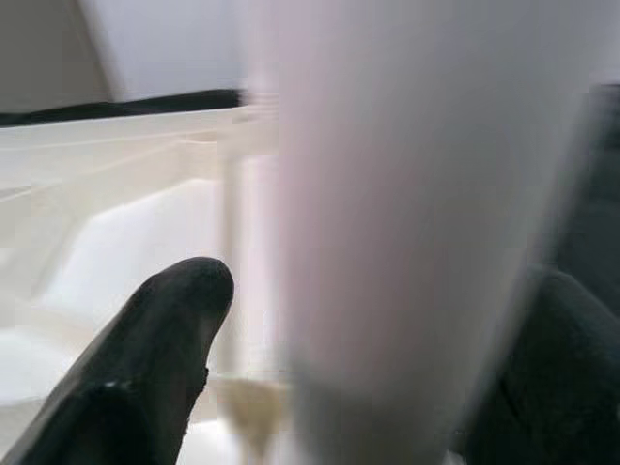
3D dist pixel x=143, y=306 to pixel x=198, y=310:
15 millimetres
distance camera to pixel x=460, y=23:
47 millimetres
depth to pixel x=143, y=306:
64 millimetres
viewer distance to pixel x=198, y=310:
77 millimetres
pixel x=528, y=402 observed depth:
72 millimetres
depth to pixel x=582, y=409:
62 millimetres
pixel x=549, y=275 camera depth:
71 millimetres
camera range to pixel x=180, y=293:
69 millimetres
